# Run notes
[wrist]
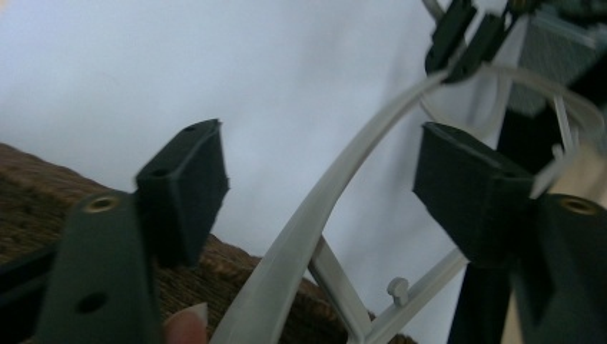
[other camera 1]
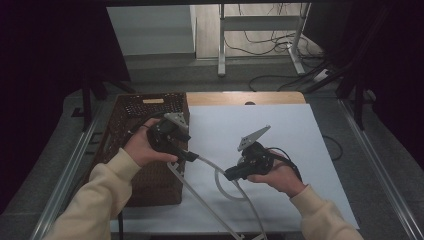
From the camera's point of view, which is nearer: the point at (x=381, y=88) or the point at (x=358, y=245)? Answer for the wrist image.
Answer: point at (x=358, y=245)
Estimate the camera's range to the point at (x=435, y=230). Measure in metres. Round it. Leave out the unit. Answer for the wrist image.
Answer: 0.29
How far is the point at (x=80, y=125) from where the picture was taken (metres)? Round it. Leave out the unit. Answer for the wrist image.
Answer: 0.28
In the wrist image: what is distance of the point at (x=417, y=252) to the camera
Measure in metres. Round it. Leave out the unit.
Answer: 0.28
